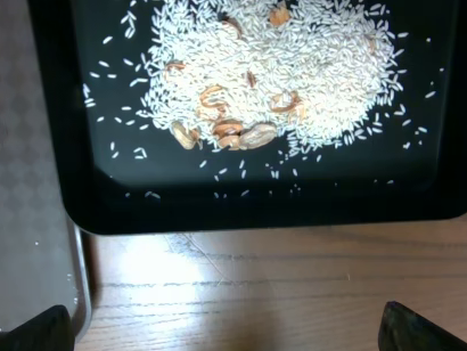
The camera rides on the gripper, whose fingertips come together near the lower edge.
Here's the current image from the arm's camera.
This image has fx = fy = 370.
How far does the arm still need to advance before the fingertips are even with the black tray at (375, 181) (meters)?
0.182

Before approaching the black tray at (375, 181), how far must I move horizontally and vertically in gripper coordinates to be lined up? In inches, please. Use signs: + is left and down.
[-4.5, 1.1]

